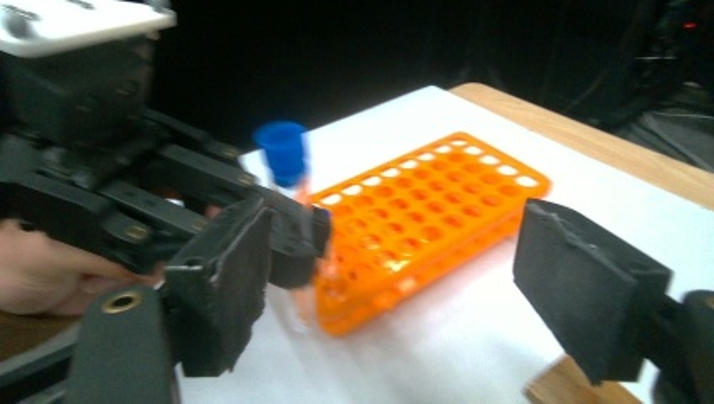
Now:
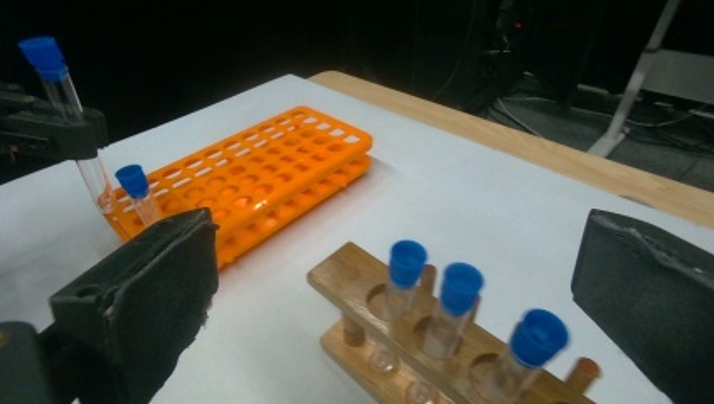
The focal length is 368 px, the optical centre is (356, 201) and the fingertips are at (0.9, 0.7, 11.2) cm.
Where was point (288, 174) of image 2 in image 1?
[456, 218]
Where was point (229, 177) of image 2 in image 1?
[391, 212]
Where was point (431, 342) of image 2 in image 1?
out of view
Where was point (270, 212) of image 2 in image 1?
[437, 261]
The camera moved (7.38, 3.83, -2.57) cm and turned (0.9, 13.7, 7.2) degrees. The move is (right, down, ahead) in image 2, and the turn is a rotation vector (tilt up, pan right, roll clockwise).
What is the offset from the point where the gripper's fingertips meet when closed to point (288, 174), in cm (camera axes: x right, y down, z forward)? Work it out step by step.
Match in image 1: (456, 218)
Lens distortion: small
Corrected for the turn = (456, 218) rotated by (-0.9, -13.7, -7.2) degrees = (368, 216)
Disparity in x = 368 - 288 = 80 px
Pixels from centre = 368 - 356 = 12 px
Depth = (focal length · move right - pixels from centre · move ahead) / disparity = (368 · 7.38 - 12 · (-2.57)) / 80 = (2715.84 - (-30.84)) / 80 = 2746.68 / 80 = 34.3 cm
Right of the camera = (x - centre x) · depth / focal length = (288 - 356) · 34.3 / 368 = -6.3 cm
Down from the camera = (y - centre y) · depth / focal length = (174 - 201) · 34.3 / 368 = -2.5 cm
Offset = (right, down, depth) - fingertips = (-6.3, -2.5, 34.3) - (0.9, 0.7, 11.2) = (-7.2, -3.2, 23.1) cm
If I closed now, would that point be between the fingertips? no
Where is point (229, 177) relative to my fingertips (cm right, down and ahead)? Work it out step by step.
Match in image 1: (391, 212)
Lens distortion: small
Corrected for the turn = (391, 212) rotated by (-0.9, -13.7, -7.2) degrees = (304, 219)
Disparity in x = 304 - 229 = 75 px
Pixels from centre = 304 - 356 = -52 px
Depth = (focal length · move right - pixels from centre · move ahead) / disparity = (368 · 7.38 - (-52) · (-2.57)) / 75 = (2715.84 - 133.64) / 75 = 2582.2 / 75 = 34.4 cm
Right of the camera = (x - centre x) · depth / focal length = (229 - 356) · 34.4 / 368 = -11.9 cm
Down from the camera = (y - centre y) · depth / focal length = (177 - 201) · 34.4 / 368 = -2.2 cm
Offset = (right, down, depth) - fingertips = (-11.9, -2.2, 34.4) - (0.9, 0.7, 11.2) = (-12.8, -2.9, 23.2) cm
If I closed now, would that point be between the fingertips? no
